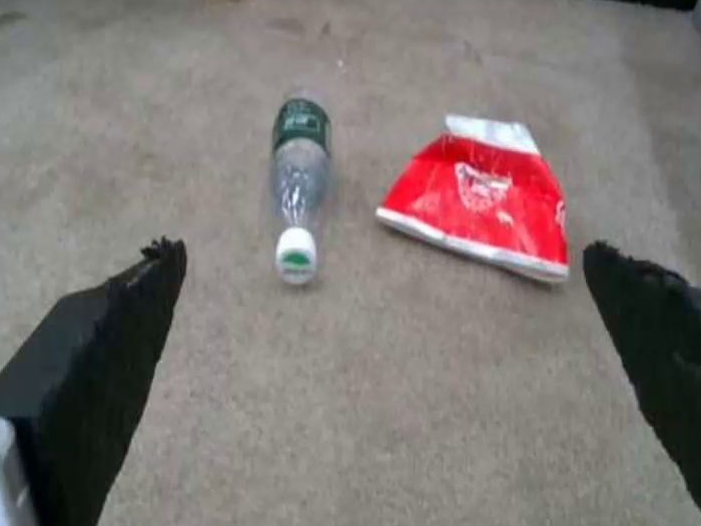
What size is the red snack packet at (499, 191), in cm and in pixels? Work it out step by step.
Actual size ≈ 13.7 cm
Opposite edges: (411, 162), (564, 213)
Apparent size = √((564 − 411)² + (213 − 162)²) = 161 px
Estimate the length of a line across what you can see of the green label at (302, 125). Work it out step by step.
Actual size ≈ 4.9 cm
Opposite edges: (275, 124), (329, 126)
Apparent size = √((329 − 275)² + (126 − 124)²) = 54 px
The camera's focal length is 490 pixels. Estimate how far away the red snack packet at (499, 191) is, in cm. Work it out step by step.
Depth = focal length × actual size / apparent size = 490 × 13.7 / 161 = 41.7 cm
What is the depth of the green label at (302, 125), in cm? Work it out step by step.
Depth = focal length × actual size / apparent size = 490 × 4.9 / 54 = 44.5 cm
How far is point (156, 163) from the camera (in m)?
0.507
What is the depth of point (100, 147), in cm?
52.3
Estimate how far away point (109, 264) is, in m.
0.403
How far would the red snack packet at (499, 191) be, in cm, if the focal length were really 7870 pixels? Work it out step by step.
Depth = focal length × actual size / apparent size = 7870 × 13.7 / 161 = 669.7 cm
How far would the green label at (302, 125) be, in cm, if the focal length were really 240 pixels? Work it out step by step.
Depth = focal length × actual size / apparent size = 240 × 4.9 / 54 = 21.8 cm
